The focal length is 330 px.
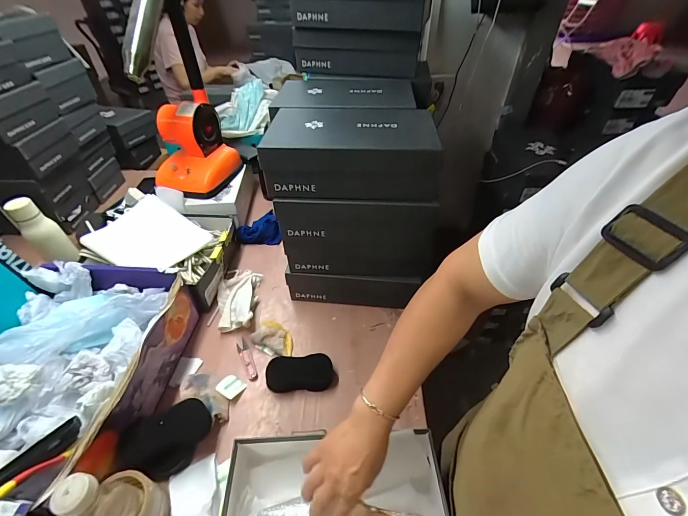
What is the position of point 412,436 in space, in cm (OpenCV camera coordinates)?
(10.3, 26.9, 50.1)

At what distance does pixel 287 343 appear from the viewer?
27.74 inches

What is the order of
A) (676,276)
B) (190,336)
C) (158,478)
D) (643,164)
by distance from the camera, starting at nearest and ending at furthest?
(676,276) < (643,164) < (158,478) < (190,336)

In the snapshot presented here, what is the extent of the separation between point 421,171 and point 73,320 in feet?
2.170

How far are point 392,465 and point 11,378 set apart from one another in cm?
60.3

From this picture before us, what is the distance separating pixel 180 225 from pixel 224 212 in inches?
4.51

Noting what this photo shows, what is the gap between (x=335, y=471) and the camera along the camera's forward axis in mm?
408

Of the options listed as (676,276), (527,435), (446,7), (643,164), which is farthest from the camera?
(446,7)

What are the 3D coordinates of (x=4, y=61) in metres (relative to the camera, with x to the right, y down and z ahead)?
(-0.764, -0.442, 0.750)

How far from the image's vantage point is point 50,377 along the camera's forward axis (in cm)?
55.6

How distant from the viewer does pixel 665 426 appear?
0.580 feet

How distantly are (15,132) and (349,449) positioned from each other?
1.010 meters

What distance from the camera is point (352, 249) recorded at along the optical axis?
2.197ft

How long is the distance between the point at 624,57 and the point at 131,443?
59.96 inches

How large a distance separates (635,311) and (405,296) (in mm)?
543

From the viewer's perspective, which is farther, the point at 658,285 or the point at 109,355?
the point at 109,355

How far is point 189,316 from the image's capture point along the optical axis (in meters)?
0.697

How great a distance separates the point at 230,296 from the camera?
2.494ft

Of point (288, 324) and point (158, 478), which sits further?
point (288, 324)

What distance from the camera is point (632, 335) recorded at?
198 mm

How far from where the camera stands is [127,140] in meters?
1.222

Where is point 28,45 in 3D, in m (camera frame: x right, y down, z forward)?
(-0.753, -0.509, 0.796)
